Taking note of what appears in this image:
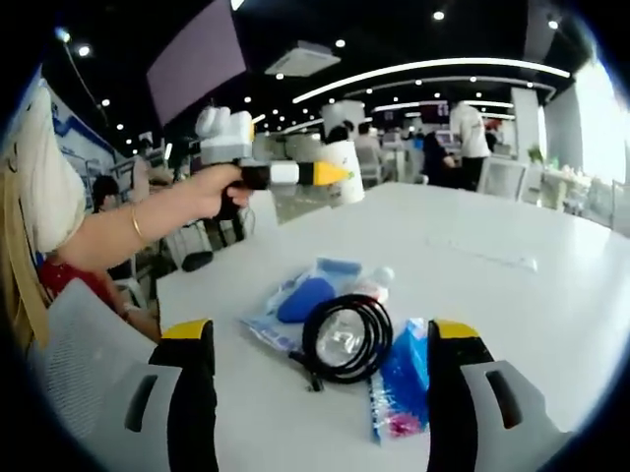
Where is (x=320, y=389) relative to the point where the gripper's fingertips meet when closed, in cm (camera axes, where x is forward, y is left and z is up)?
(5.3, 1.0, -11.8)

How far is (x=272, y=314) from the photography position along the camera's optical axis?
302 mm

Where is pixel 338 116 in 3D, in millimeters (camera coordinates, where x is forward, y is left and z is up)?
(4743, -479, 2948)

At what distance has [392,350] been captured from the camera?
7.82 inches

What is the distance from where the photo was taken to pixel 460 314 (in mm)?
238

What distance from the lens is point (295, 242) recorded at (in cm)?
55.6

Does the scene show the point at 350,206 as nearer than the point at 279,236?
No

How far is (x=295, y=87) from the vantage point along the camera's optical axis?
4090mm

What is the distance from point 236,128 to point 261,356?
0.289 m

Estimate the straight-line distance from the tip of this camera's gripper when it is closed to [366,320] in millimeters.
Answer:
93

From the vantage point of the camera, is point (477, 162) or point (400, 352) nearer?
point (400, 352)

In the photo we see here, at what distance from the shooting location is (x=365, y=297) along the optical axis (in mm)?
241

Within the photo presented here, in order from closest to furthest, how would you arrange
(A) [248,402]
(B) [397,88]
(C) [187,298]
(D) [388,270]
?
1. (A) [248,402]
2. (D) [388,270]
3. (C) [187,298]
4. (B) [397,88]

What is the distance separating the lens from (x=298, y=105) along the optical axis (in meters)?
4.735

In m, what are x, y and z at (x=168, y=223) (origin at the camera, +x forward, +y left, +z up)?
(0.199, 0.177, 0.010)

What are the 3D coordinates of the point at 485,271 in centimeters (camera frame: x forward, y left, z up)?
(30.2, -32.0, -7.7)

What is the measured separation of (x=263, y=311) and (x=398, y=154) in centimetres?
364.8

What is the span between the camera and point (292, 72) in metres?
2.778

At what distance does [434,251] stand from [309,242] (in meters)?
0.309

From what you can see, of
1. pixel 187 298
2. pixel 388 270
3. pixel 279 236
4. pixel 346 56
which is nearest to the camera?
pixel 388 270

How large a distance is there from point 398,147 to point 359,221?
3160 mm

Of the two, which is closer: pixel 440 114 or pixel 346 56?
pixel 440 114

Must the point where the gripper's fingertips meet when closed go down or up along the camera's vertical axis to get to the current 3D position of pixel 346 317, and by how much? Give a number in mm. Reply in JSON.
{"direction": "down", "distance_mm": 48}

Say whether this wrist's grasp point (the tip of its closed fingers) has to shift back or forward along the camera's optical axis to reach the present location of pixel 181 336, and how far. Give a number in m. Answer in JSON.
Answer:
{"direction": "back", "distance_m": 0.052}

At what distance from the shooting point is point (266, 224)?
208.7cm

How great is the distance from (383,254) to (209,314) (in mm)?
371

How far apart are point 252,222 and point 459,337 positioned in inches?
80.07
